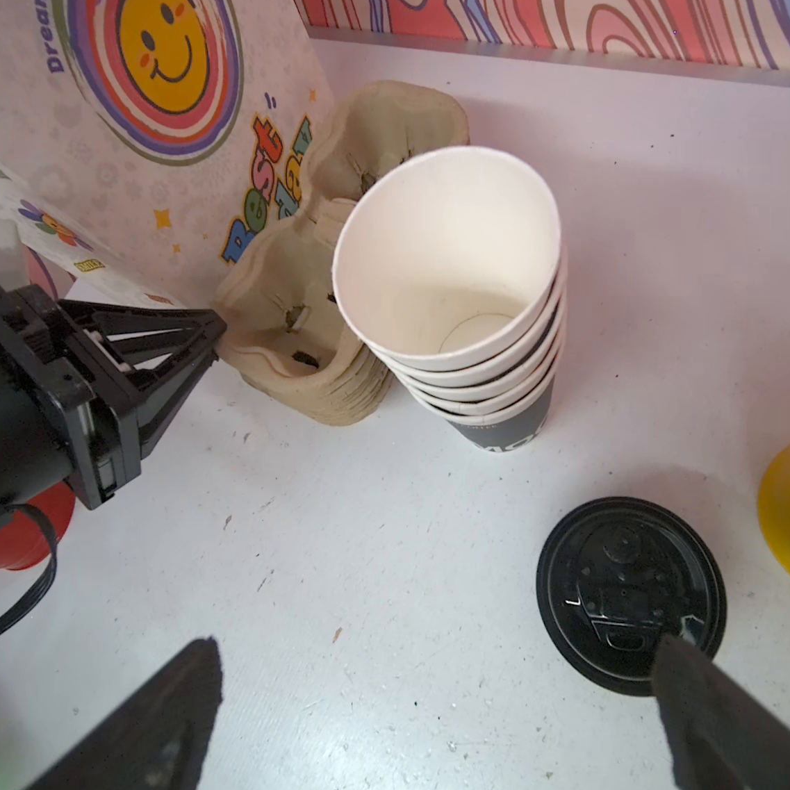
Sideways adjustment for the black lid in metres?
right by 0.105

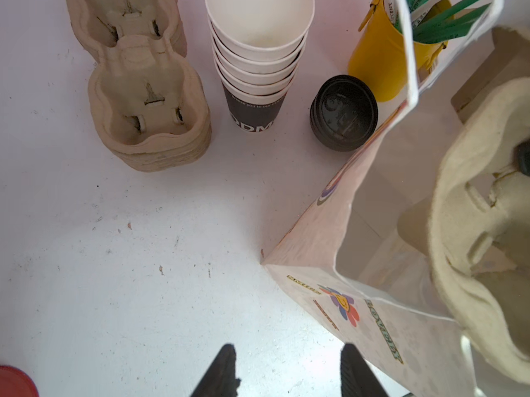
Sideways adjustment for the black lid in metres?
right by 0.075

